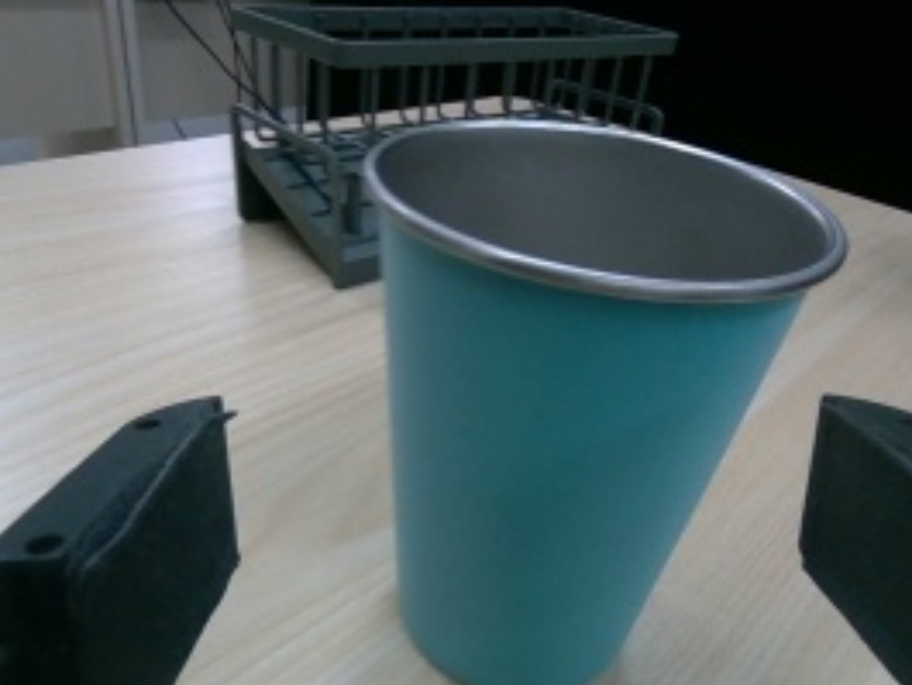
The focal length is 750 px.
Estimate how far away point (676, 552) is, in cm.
21.9
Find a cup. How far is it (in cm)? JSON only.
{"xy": [583, 411], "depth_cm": 11.7}
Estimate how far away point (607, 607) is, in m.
0.154
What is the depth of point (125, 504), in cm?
7.4
